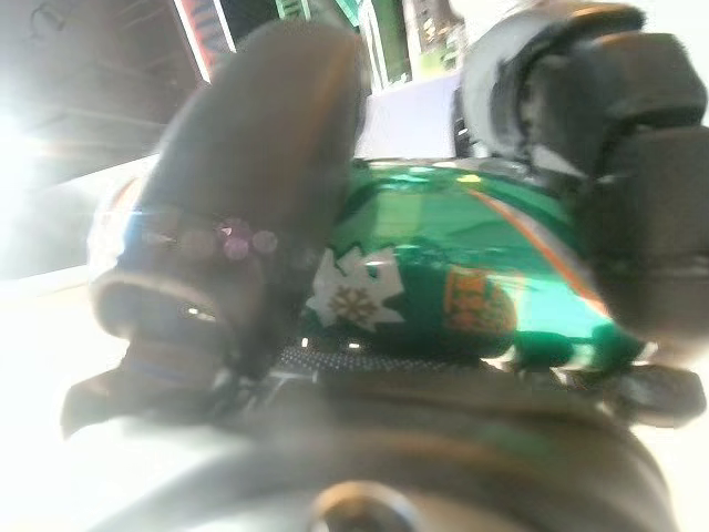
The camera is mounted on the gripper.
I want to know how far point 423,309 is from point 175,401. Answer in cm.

5.2 centimeters.

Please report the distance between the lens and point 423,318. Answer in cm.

7.5 centimeters.

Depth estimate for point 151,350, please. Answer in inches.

2.2 inches.

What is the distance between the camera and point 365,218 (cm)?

7.5 centimeters.

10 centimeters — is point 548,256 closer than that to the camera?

Yes.

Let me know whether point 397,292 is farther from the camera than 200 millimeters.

No.

